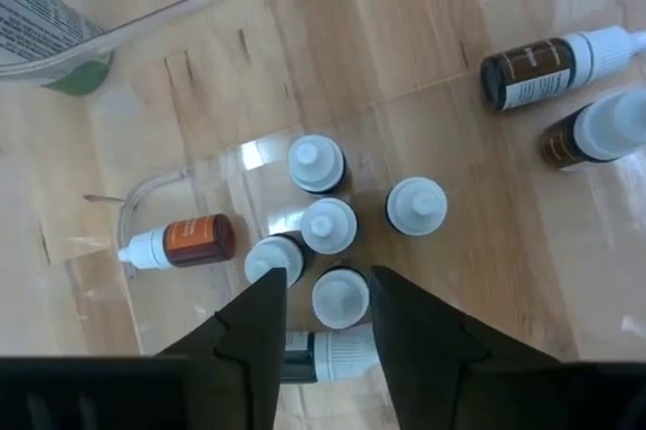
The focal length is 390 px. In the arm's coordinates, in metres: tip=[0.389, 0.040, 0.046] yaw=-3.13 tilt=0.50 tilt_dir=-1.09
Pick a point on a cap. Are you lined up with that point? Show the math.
Cap: at (329, 219)
Going straight down, the gripper lands at: (342, 281)
Offset right in the image ≈ -0.003 m
Offset up in the image ≈ 0.020 m
Image right, in the arm's axes = (cos(yaw), sin(yaw)) = (cos(-3.13), sin(-3.13)) = (-1.000, -0.012)
Image up, in the arm's axes = (-sin(yaw), cos(yaw)) = (0.012, -1.000)
Move = offset right · image right + offset up · image up = -0.003 · (-1.000, -0.012) + 0.020 · (0.012, -1.000) = (0.003, -0.020) m
Target = tip + move = (0.389, 0.040) + (0.003, -0.020) = (0.392, 0.020) m
Distance to move = √(0.003² + (-0.020)²) = 0.02022 m
Lined up (within 0.02 m)? 0.02022 ≥ 0.02, so no
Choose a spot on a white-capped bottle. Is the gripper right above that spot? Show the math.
White-capped bottle: at (623, 123)
Going straight down, the gripper lands at: (342, 281)
Offset right in the image ≈ 0.081 m
Offset up in the image ≈ 0.045 m
Image right, in the arm's axes = (cos(yaw), sin(yaw)) = (cos(-3.13), sin(-3.13)) = (-1.000, -0.012)
Image up, in the arm's axes = (-sin(yaw), cos(yaw)) = (0.012, -1.000)
Move = offset right · image right + offset up · image up = 0.081 · (-1.000, -0.012) + 0.045 · (0.012, -1.000) = (-0.080, -0.046) m
Target = tip + move = (0.389, 0.040) + (-0.080, -0.046) = (0.309, -0.006) m
Distance to move = √((-0.080)² + (-0.046)²) = 0.092 m
Lined up (within 0.02 m)? 0.092 ≥ 0.02, so no
